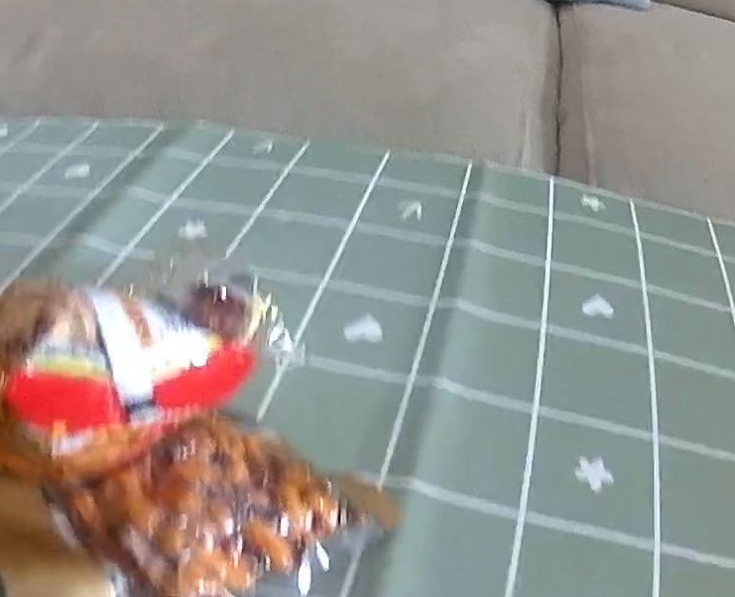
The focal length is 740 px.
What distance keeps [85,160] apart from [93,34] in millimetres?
243

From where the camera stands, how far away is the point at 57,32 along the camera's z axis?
0.607 metres

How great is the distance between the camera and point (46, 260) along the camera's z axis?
12.85 inches

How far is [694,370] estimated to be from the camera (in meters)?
0.289

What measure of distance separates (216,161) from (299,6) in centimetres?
29.0

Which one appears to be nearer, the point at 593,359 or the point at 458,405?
the point at 458,405

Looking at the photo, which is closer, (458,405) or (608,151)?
(458,405)

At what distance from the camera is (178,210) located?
0.363 m

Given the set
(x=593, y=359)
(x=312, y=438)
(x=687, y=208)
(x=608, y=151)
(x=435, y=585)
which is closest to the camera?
(x=435, y=585)

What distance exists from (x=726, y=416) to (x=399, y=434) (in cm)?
13.4

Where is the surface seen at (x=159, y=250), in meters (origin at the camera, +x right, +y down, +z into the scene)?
(-0.095, -0.024, 0.335)

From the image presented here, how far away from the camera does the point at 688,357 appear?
0.296 metres

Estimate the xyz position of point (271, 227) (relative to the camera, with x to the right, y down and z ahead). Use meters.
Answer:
(-0.045, -0.034, 0.353)

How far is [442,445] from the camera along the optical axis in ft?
0.811

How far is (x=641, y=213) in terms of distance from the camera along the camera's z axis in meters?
0.392

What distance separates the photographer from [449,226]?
1.186ft

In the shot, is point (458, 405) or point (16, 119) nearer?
point (458, 405)

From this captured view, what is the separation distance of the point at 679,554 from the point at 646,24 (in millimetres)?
614

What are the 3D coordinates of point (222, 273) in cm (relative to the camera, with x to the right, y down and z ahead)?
(-6.3, -1.2, 32.2)

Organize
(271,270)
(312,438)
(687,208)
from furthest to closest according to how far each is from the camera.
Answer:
(687,208) → (271,270) → (312,438)

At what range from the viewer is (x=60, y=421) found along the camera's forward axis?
0.589 ft

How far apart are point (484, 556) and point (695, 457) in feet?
0.317

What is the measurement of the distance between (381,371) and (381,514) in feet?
0.215
